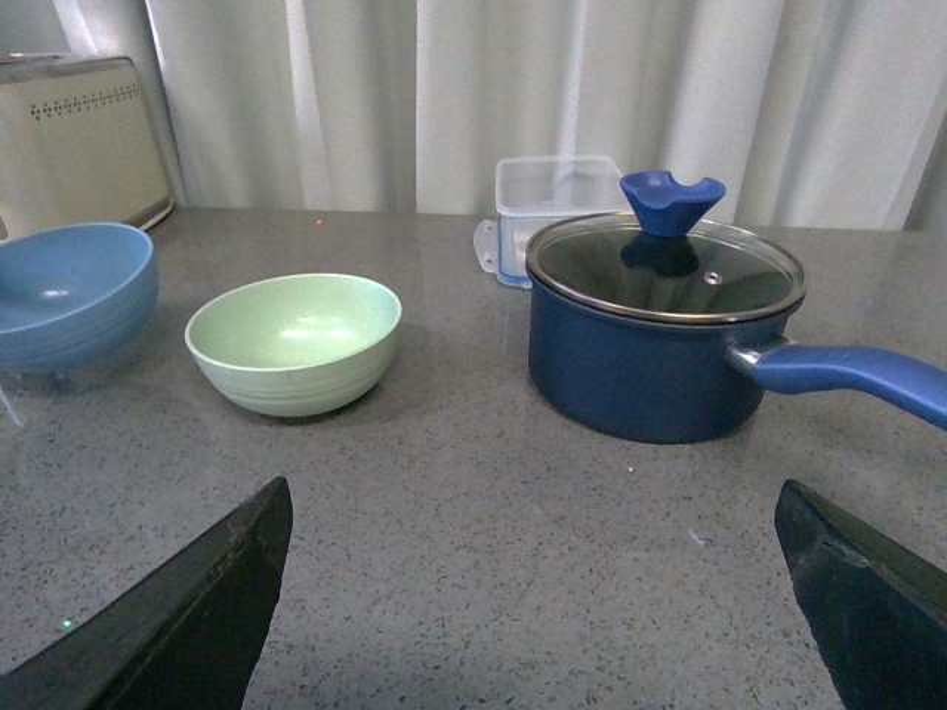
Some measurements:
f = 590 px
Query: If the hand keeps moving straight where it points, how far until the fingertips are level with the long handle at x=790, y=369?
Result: About 0.166 meters.
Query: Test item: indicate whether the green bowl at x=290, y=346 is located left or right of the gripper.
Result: Left.
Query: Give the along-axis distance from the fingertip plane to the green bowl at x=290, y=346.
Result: About 0.301 meters.
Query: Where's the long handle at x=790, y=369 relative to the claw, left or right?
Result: Right.
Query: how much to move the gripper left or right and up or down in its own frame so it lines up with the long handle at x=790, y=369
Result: Right 0.143 meters, down 0.074 meters.
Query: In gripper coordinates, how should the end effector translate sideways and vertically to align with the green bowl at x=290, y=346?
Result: Left 0.143 meters, down 0.136 meters.
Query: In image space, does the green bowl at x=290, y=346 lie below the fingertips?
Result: No.
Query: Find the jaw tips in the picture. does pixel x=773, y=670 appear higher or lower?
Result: Lower.
